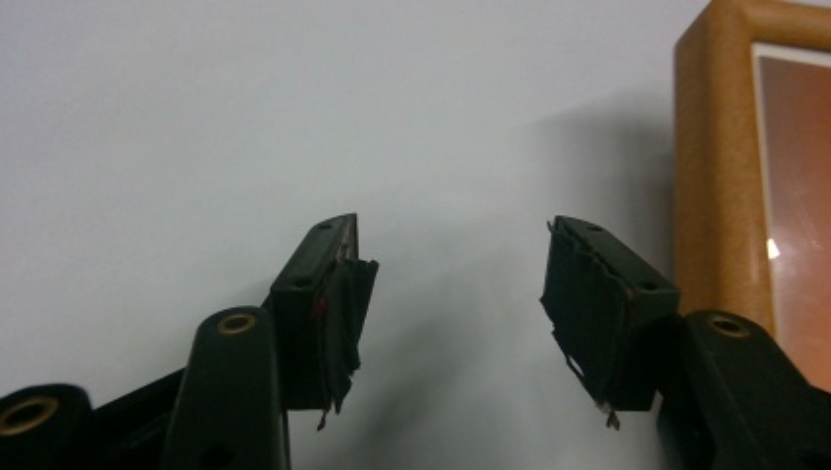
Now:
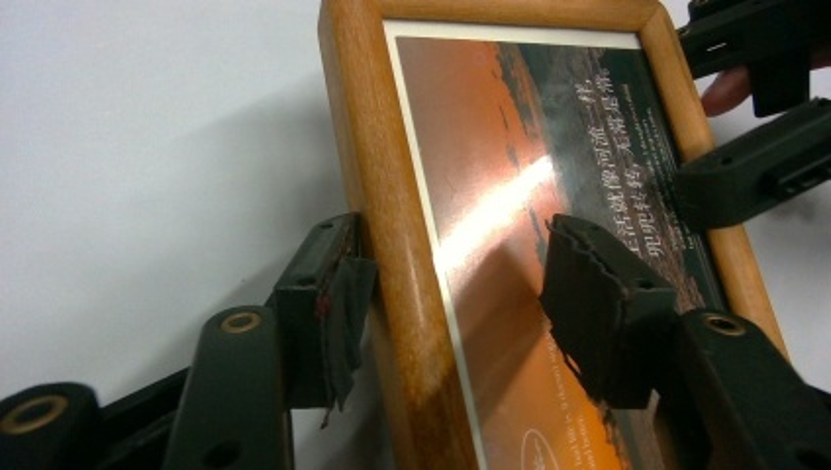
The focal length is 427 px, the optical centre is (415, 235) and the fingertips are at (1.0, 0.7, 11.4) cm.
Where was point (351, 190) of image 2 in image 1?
[686, 187]
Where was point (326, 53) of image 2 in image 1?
[683, 64]
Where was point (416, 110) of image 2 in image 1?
[772, 123]
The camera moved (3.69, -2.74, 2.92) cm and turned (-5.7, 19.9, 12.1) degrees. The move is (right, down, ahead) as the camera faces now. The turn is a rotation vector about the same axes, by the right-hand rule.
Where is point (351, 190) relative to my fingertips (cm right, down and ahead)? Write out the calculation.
Match in image 1: (686, 187)
Lens distortion: small
Corrected for the turn = (686, 187) rotated by (5.7, -19.9, -12.1) degrees = (496, 117)
Disparity in x = 496 - 351 = 145 px
Pixels from centre = 496 - 415 = 81 px
Depth = (focal length * move right - pixels from centre * move ahead) / disparity = (427 * 3.69 - 81 * 2.92) / 145 = (1575.63 - 236.52) / 145 = 1339.11 / 145 = 9.2 cm
Right of the camera = (x - centre x) * depth / focal length = (351 - 415) * 9.2 / 427 = -1.4 cm
Down from the camera = (y - centre y) * depth / focal length = (190 - 235) * 9.2 / 427 = -1.0 cm
Offset = (right, down, depth) - fingertips = (-1.4, -1.0, 9.2) - (1.0, 0.7, 11.4) = (-2.4, -1.7, -2.2) cm
Between the fingers? no
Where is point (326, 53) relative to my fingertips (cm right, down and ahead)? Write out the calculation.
Match in image 1: (683, 64)
Lens distortion: small
Corrected for the turn = (683, 64) rotated by (5.7, -19.9, -12.1) degrees = (475, 4)
Disparity in x = 475 - 326 = 149 px
Pixels from centre = 475 - 415 = 60 px
Depth = (focal length * move right - pixels from centre * move ahead) / disparity = (427 * 3.69 - 60 * 2.92) / 149 = (1575.63 - 175.2) / 149 = 1400.43 / 149 = 9.4 cm
Right of the camera = (x - centre x) * depth / focal length = (326 - 415) * 9.4 / 427 = -2.0 cm
Down from the camera = (y - centre y) * depth / focal length = (53 - 235) * 9.4 / 427 = -4.0 cm
Offset = (right, down, depth) - fingertips = (-2.0, -4.0, 9.4) - (1.0, 0.7, 11.4) = (-3.0, -4.7, -2.0) cm
Between the fingers? no
